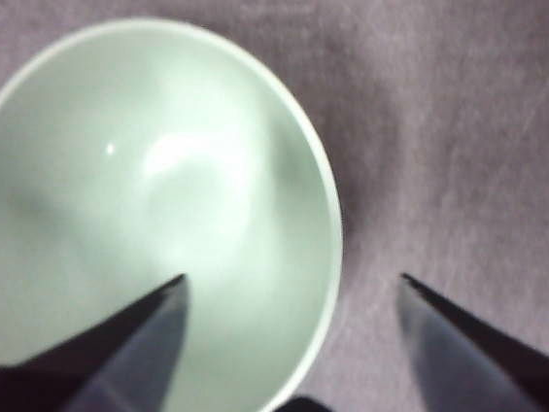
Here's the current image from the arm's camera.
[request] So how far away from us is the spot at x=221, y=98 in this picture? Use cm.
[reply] Close to 16.7 centimetres.
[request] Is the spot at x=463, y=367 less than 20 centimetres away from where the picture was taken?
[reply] Yes.
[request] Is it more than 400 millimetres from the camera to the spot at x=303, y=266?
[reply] No.
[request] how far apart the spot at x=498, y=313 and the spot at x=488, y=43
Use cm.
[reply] Approximately 10.4 centimetres.
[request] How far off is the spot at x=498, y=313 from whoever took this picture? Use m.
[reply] Maybe 0.164 metres.
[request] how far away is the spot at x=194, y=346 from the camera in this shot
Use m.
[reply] The spot at x=194, y=346 sits about 0.182 metres away.
